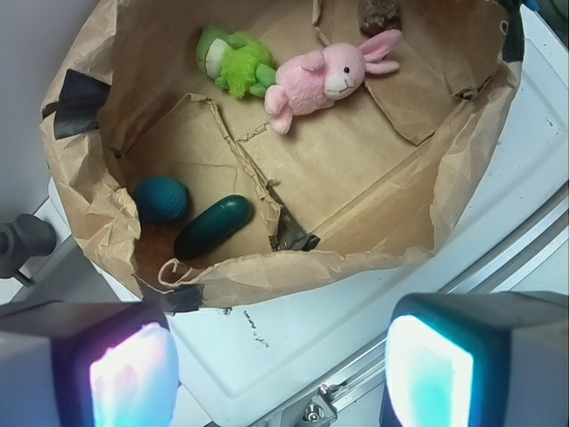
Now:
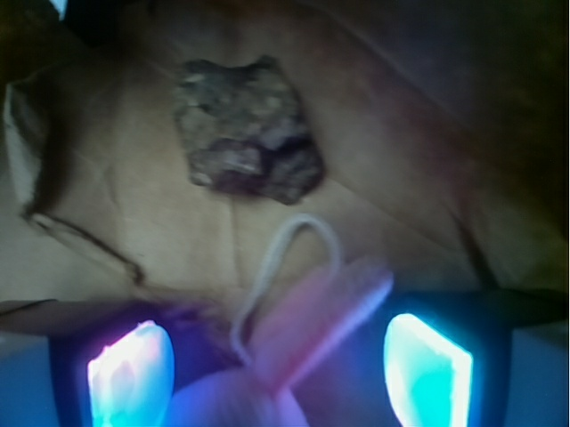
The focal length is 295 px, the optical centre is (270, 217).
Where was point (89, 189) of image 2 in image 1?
[325, 24]
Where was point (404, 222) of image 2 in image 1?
[424, 58]
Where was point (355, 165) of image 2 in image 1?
[413, 36]
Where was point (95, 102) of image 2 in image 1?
out of view
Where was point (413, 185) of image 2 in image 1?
[431, 46]
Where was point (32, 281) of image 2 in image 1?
[299, 50]
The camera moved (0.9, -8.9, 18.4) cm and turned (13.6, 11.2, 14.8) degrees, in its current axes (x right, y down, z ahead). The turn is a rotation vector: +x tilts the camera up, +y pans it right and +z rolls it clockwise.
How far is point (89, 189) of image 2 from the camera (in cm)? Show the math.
Match in image 1: (325, 24)
Lens distortion: too large to triangulate
Estimated depth: about 7.3 cm
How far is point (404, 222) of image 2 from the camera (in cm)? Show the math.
Match in image 1: (424, 58)
Lens distortion: too large to triangulate
Estimated depth: about 7.7 cm
